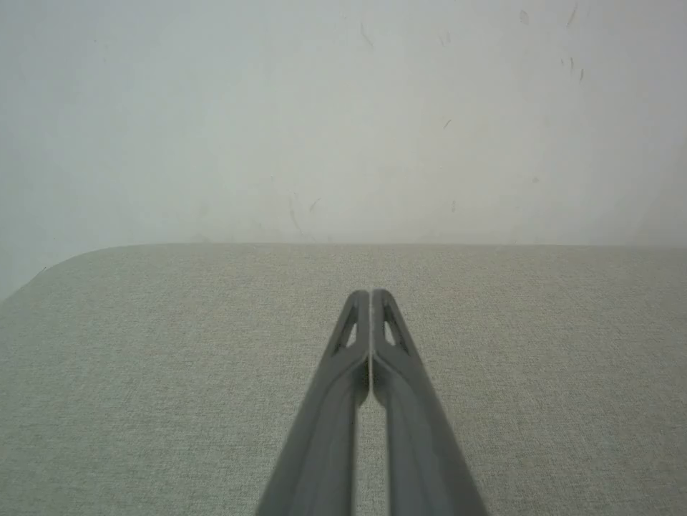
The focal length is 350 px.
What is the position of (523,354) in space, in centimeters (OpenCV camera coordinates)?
(14.1, 7.6, 25.8)

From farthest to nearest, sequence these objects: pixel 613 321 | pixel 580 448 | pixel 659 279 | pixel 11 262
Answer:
pixel 11 262
pixel 659 279
pixel 613 321
pixel 580 448

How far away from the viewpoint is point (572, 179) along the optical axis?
52.8 cm

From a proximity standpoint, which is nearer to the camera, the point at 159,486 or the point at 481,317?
the point at 159,486

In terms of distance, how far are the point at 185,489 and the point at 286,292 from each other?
0.185 m

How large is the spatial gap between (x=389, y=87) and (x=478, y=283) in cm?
30.8

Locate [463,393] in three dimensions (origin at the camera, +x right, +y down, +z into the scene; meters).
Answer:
(0.083, 0.094, 0.232)

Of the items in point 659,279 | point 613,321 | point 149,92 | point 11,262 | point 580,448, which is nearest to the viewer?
point 580,448

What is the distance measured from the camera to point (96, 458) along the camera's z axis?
21.6 cm

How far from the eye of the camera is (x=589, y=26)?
1.399 ft

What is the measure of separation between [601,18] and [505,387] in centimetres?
49.9

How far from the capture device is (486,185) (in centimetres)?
54.8

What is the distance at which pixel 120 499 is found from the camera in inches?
7.65

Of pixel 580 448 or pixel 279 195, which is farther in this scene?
pixel 279 195

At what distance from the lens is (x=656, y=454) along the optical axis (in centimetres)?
18.6

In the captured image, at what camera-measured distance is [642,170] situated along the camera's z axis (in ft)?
1.670

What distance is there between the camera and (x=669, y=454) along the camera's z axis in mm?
184

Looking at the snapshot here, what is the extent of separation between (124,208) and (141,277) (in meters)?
0.289

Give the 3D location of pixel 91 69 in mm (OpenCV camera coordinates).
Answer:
(-343, -257, 514)

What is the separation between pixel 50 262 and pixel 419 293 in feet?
2.369

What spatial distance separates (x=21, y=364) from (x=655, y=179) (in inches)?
32.61

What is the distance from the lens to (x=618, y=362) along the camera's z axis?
244mm
